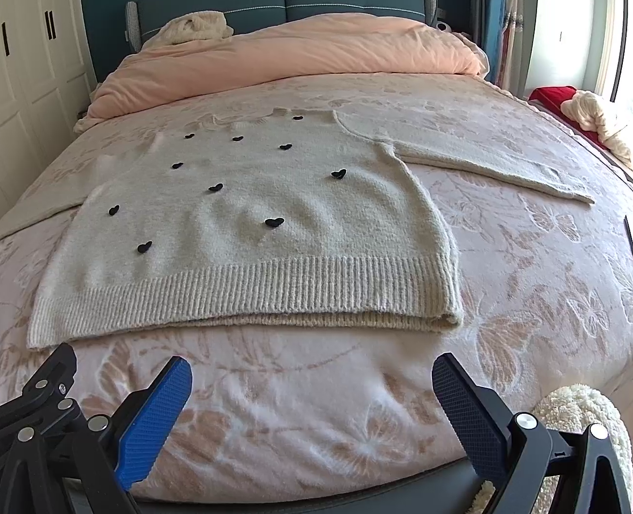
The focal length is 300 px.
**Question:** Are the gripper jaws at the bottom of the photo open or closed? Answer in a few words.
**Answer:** They are open.

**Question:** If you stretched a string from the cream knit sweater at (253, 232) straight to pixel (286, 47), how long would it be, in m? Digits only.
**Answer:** 0.926

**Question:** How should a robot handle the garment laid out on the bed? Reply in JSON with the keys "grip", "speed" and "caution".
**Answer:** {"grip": "gentle pinch on the fabric edge", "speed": "slow", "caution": "avoid snagging or stretching the knit"}

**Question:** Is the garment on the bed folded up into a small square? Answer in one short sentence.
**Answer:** No, it is spread out flat.

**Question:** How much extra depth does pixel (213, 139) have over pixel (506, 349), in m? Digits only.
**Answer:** 0.310

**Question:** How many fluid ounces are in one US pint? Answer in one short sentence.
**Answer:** There are 16 US fluid ounces in one US pint.

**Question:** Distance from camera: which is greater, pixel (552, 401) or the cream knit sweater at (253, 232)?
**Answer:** cream knit sweater at (253, 232)

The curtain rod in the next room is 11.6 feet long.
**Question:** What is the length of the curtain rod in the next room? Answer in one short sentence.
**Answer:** The curtain rod is 11.6 feet long.

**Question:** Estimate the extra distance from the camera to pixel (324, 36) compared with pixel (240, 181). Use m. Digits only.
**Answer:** 0.575

